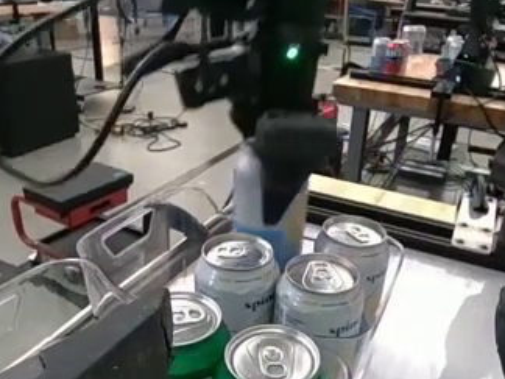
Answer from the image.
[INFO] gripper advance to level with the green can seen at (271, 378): 5.1 in.
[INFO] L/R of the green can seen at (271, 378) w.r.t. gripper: Left.
